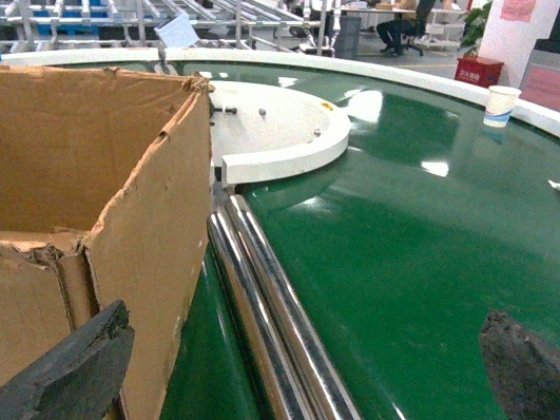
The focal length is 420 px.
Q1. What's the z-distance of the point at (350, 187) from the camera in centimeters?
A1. 70.4 cm

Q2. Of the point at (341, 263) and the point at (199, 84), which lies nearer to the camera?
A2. The point at (199, 84)

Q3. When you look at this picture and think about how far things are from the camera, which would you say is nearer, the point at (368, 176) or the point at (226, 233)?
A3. The point at (226, 233)

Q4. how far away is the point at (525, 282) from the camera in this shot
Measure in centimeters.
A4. 51.7 cm

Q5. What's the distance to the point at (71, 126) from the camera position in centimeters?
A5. 43.9 cm

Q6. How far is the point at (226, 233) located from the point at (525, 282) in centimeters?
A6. 37.3 cm

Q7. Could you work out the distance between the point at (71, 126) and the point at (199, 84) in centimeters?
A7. 15.4 cm

